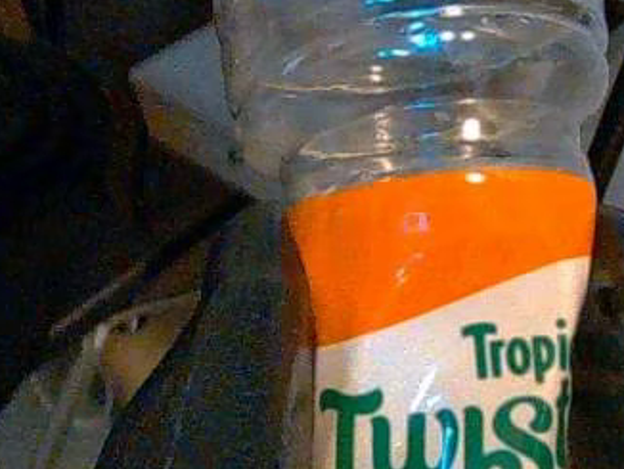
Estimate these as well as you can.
So how far away from us is pixel x=458, y=188 in this picture? Measure in millimetres. Answer in JSON.
=> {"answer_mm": 77}
Is pixel x=37, y=466 more than 2000 millimeters from where the picture was taken? Answer in JSON.
=> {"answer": false}
Work out how far pixel x=458, y=188 is from pixel x=360, y=8. Measure in millimetres. Answer in JSON.
=> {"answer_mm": 23}
Pixel x=379, y=345 is how far from pixel x=439, y=85? Measure in millimetres. Answer in JSON.
=> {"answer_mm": 28}
Estimate the distance from the camera to pixel x=335, y=31. Measure in millimetres. Answer in JSON.
=> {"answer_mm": 85}
